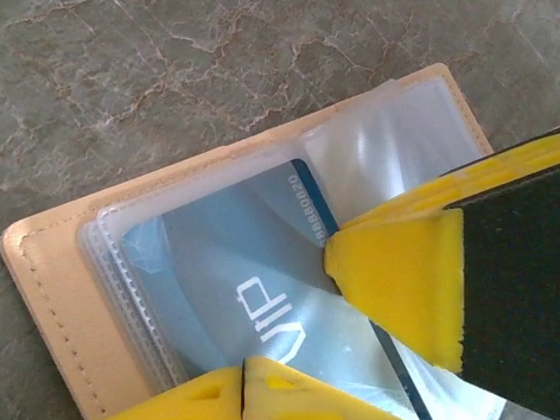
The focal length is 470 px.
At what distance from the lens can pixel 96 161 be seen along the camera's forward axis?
10.5 cm

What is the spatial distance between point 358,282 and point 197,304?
0.039 m

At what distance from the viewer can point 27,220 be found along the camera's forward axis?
0.093m

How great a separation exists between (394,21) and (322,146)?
7.7 centimetres

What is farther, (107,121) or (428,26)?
(428,26)

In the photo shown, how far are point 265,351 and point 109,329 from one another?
36 millimetres

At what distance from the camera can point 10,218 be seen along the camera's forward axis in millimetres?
92

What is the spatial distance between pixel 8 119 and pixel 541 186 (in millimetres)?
106

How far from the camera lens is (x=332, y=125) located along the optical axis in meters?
0.143

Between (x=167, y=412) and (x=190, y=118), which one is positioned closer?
(x=167, y=412)

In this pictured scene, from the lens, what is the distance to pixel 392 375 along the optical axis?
125 mm

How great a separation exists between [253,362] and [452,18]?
18.1 centimetres

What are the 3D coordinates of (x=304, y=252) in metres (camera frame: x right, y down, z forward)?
(0.006, 0.011, 0.121)

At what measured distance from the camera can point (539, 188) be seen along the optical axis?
0.272 ft

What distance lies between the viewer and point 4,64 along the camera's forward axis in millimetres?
100

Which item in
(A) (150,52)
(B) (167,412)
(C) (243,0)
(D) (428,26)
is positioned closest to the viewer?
(B) (167,412)

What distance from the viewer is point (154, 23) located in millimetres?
125

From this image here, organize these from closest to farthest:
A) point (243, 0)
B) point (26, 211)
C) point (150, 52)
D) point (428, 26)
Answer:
point (26, 211) < point (150, 52) < point (243, 0) < point (428, 26)

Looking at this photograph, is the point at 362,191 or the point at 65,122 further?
the point at 362,191

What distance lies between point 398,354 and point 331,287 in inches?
1.06

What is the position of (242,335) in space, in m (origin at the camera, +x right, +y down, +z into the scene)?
(-0.009, 0.029, 0.106)

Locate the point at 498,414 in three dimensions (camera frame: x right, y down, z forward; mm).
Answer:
(66, 62, 146)

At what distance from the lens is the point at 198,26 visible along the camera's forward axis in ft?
0.434
